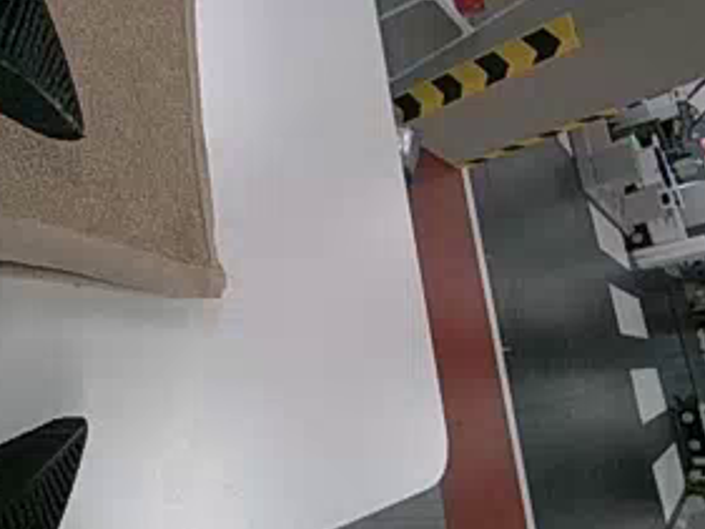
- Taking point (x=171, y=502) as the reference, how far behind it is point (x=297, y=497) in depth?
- 7 centimeters
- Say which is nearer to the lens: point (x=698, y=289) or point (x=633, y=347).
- point (x=633, y=347)
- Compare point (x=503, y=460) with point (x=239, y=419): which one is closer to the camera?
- point (x=239, y=419)
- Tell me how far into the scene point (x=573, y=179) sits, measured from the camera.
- 593 centimeters
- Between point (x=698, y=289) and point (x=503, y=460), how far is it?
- 1203 centimeters
